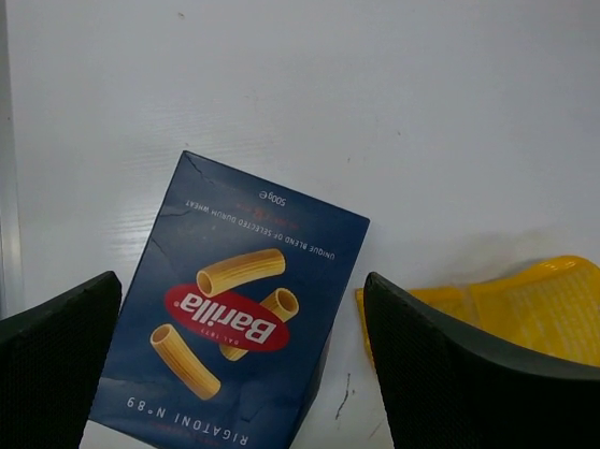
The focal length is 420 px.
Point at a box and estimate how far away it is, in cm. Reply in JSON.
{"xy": [234, 335], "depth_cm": 28.3}
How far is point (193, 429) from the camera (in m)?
0.285
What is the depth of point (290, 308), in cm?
28.3
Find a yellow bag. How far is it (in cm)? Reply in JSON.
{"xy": [536, 308], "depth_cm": 30.1}
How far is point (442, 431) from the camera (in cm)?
8.3
